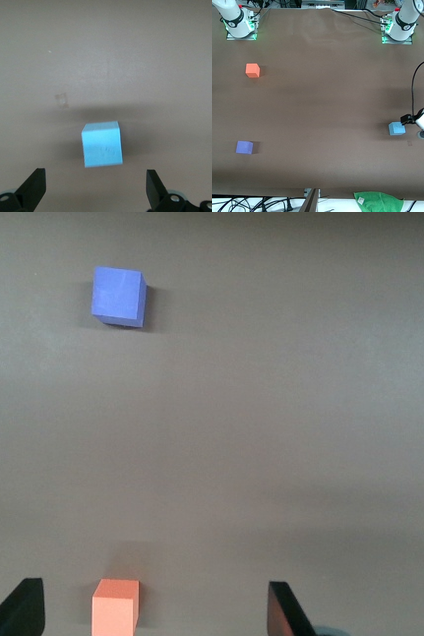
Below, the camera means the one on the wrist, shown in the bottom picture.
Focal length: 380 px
The gap between the jaw tips and the orange block at column 114, row 608 is about 429 mm.
The gap between the jaw tips and the purple block at column 118, row 294 is about 422 mm.
